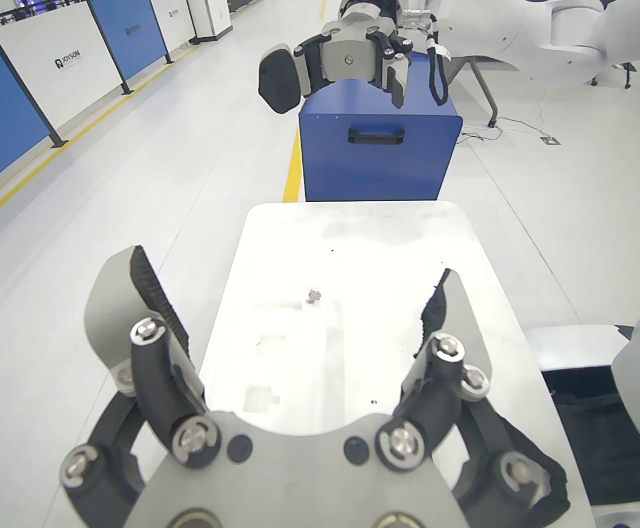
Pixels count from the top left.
Query: Estimate depth: the point at (295, 264). No need to be exact.
Result: Maybe 64 cm.
Query: Say the depth of the point at (262, 123). No need to be exact.
Result: The depth is 241 cm.
Query: what is distance of the point at (537, 307) to the camera
No need to be exact.
Result: Close to 127 cm.
Query: how far apart the point at (193, 229) and the point at (380, 333)
No need to be exact.
Result: Around 142 cm, point to point.
Query: Which is the far one, the point at (301, 26) or the point at (193, 229)?
Result: I think the point at (301, 26).
